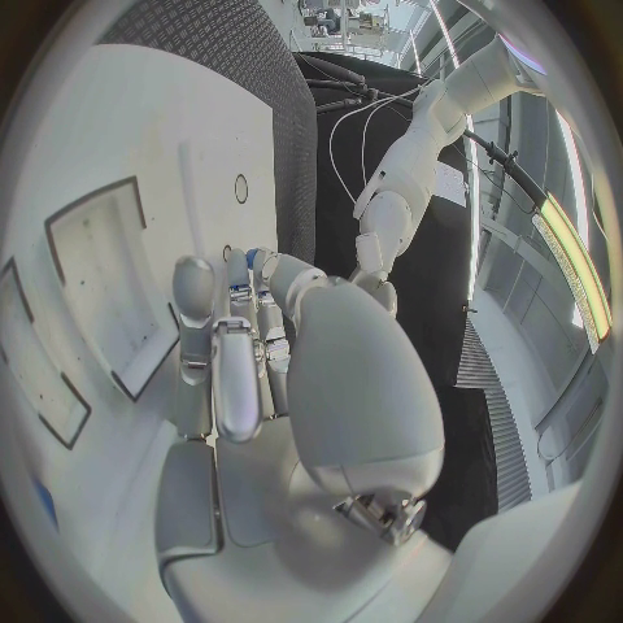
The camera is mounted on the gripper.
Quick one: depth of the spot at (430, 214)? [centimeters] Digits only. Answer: 77.0
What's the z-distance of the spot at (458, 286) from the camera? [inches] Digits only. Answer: 31.3
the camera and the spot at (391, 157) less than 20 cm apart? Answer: no
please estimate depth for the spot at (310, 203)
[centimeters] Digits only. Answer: 47.6
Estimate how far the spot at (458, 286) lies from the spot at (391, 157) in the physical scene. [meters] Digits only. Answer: 0.947
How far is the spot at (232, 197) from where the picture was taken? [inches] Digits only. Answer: 5.2
